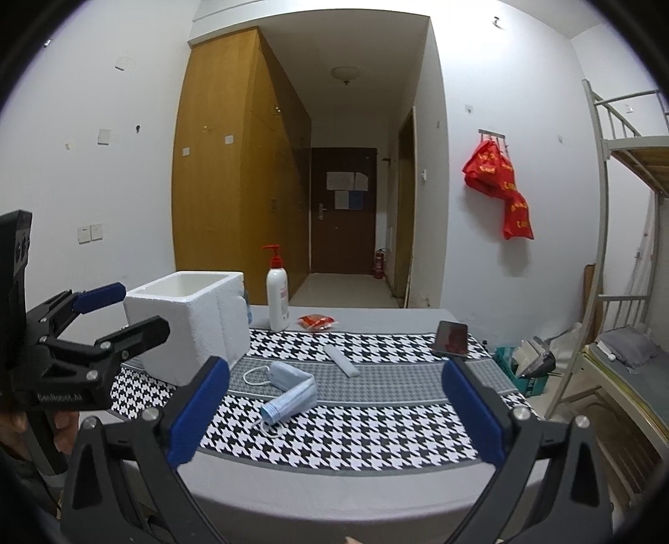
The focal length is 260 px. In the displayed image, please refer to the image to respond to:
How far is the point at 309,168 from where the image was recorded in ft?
12.223

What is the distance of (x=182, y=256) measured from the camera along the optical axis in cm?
165.5

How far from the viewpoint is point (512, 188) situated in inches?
45.25

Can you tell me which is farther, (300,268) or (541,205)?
(300,268)

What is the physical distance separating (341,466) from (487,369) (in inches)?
13.32

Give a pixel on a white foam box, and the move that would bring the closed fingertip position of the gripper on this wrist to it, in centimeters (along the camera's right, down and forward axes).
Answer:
[188,318], offset (-20.4, 1.1, 18.4)

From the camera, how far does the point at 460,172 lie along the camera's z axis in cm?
126.1

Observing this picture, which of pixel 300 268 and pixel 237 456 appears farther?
pixel 300 268

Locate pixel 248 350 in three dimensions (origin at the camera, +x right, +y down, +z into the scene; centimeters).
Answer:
(-17.9, 13.8, 50.2)

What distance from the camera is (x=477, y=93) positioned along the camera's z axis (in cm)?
109.0

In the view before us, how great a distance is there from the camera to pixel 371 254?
4122 mm

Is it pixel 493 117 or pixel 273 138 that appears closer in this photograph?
pixel 493 117

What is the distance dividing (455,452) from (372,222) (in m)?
3.940

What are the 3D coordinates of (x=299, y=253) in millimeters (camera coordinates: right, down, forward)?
(-477, -418, 3383)

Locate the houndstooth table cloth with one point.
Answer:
[356, 435]

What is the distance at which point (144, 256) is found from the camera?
131.7 cm

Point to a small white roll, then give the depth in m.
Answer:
[342,360], 0.461 m

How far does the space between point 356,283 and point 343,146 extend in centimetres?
219.1

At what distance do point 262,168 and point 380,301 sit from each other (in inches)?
77.81

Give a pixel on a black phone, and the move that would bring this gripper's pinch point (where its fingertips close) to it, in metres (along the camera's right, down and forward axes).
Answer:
(450, 338), offset (0.260, 0.084, 0.399)

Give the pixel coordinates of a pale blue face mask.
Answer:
(289,383)

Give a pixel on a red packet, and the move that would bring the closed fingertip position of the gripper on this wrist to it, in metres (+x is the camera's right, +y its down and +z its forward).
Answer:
(317, 321), offset (-0.043, 0.050, 0.468)

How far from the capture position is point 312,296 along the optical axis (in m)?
3.133
